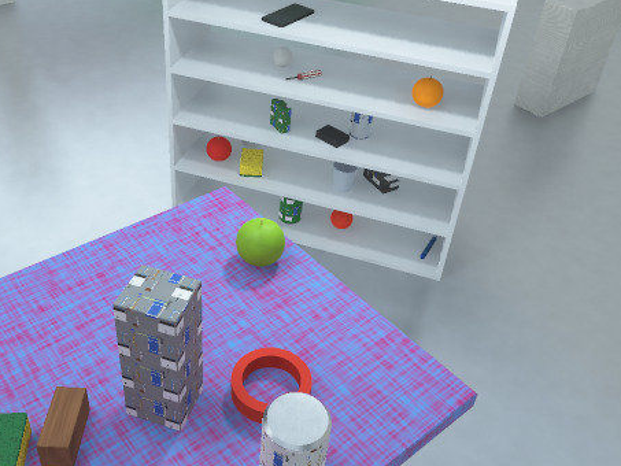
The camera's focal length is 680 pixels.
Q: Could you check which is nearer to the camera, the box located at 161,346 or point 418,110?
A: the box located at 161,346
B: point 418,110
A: A: the box located at 161,346
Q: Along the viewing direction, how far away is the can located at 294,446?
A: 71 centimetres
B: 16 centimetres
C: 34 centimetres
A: A: 71 centimetres
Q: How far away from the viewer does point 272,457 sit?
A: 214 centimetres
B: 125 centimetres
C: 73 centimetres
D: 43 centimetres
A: C: 73 centimetres
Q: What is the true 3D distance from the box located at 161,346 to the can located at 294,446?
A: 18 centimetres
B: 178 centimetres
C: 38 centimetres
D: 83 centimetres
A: A: 18 centimetres
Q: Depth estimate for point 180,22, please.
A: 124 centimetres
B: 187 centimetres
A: B: 187 centimetres
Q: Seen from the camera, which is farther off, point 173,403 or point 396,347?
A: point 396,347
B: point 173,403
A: A: point 396,347
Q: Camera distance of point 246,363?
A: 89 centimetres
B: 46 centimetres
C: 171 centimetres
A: A: 89 centimetres
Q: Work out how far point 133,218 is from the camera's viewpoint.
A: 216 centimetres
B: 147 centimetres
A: A: 216 centimetres
